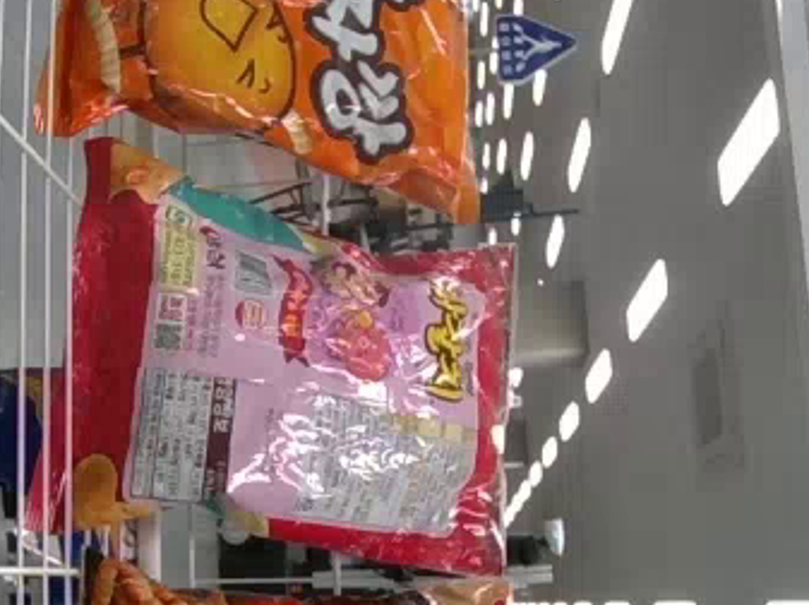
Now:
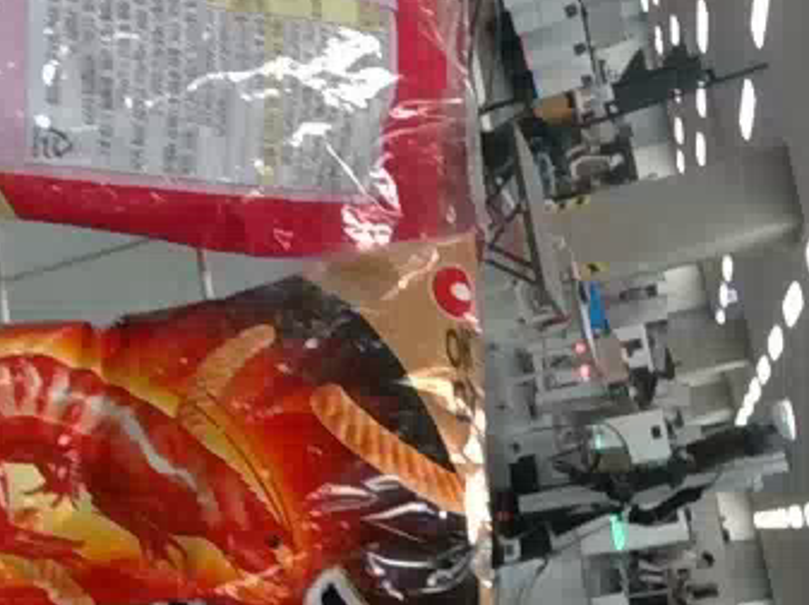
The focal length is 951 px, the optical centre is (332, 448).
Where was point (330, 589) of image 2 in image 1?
out of view
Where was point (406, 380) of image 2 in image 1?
out of view
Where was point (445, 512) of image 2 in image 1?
out of view
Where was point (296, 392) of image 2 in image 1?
out of view
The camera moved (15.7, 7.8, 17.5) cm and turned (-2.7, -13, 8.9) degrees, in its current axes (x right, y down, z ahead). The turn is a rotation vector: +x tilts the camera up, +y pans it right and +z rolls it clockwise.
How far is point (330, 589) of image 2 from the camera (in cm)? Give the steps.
In image 1: out of view, so can't triangulate
Depth ≈ 22.7 cm
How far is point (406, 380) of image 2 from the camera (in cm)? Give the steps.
In image 1: out of view, so can't triangulate
Depth ≈ 23.5 cm
